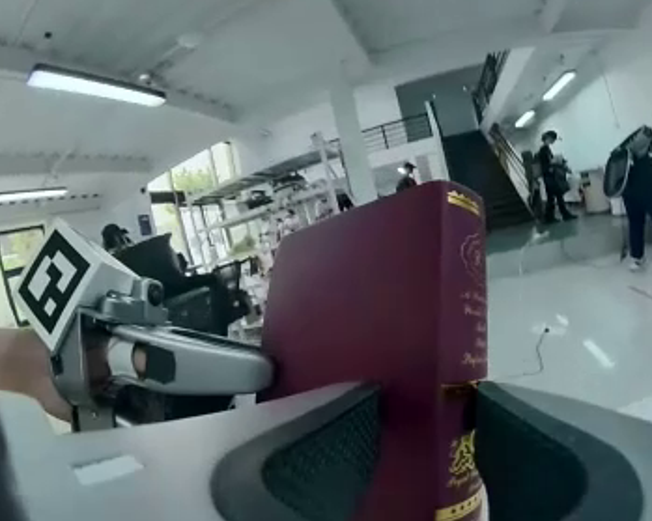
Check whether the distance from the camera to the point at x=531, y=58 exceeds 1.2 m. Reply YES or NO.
YES
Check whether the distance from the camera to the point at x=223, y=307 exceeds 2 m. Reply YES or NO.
NO
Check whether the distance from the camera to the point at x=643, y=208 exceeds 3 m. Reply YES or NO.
NO
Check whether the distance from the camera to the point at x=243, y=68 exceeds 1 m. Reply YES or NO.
YES
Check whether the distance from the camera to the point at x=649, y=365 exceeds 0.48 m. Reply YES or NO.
YES
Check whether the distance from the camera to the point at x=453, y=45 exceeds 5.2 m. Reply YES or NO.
NO
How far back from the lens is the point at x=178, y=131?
3.67 m
